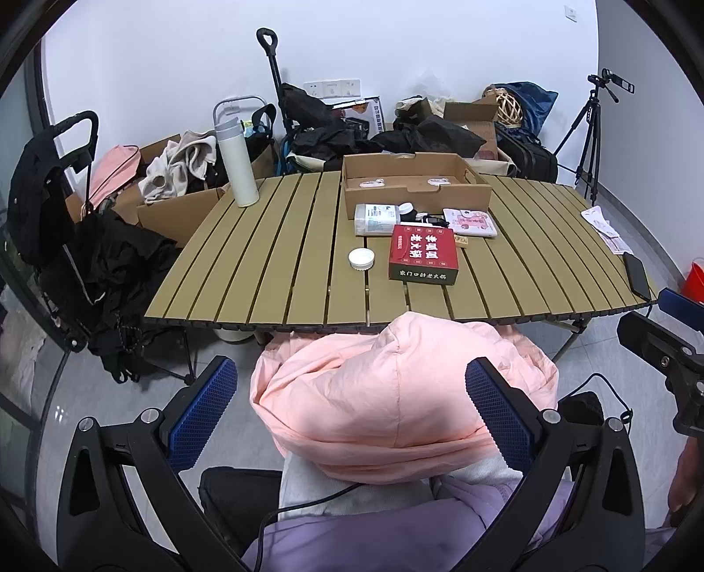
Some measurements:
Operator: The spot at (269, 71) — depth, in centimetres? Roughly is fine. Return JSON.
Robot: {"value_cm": 91}
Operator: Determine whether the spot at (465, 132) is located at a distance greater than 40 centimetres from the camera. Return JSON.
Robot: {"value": true}
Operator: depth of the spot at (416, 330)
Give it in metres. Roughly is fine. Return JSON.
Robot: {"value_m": 0.23}
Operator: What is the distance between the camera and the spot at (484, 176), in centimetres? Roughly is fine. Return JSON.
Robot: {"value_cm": 69}
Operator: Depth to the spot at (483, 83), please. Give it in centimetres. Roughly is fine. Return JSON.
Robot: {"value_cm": 88}
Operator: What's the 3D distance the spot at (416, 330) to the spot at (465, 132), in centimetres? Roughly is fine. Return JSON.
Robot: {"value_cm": 70}
